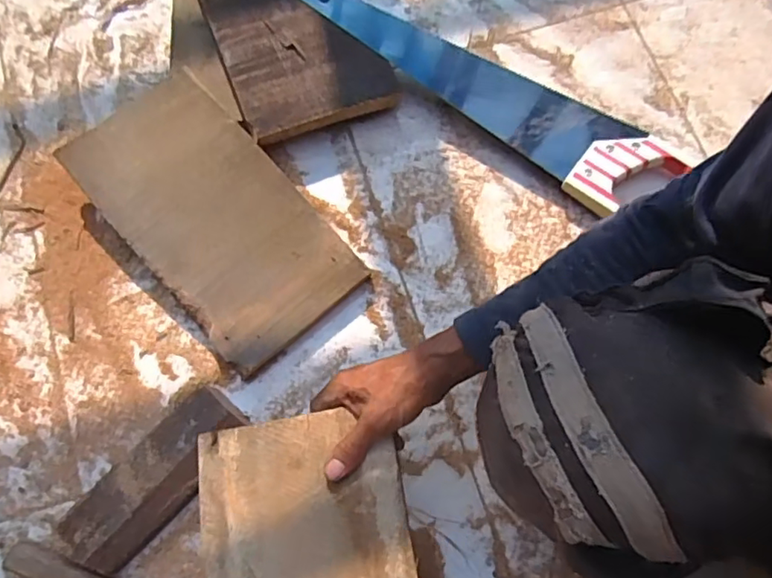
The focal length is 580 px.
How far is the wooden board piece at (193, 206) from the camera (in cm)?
64.9
